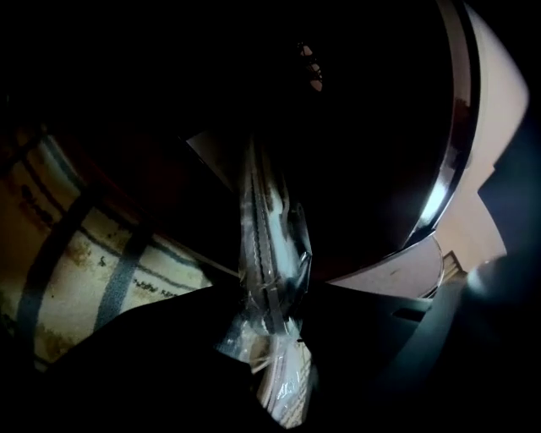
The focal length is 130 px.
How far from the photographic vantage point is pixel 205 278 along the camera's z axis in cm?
20.0

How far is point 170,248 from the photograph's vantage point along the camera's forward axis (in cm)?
16.4

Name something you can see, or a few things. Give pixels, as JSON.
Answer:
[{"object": "crinkled wrap", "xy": [268, 246]}]

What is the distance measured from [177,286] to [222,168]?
0.594 feet

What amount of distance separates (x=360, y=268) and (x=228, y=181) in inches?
8.32

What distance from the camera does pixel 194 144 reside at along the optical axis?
0.124 m

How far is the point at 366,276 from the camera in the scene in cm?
35.6

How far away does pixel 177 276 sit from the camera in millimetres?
156

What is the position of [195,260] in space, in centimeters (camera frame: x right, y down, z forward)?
(-12.4, 8.1, 19.7)

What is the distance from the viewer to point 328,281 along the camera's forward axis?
15.1 centimetres

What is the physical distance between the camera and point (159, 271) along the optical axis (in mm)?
135

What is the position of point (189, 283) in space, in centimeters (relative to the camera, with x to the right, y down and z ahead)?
(-12.3, 11.1, 16.9)

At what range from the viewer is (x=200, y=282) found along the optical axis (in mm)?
188
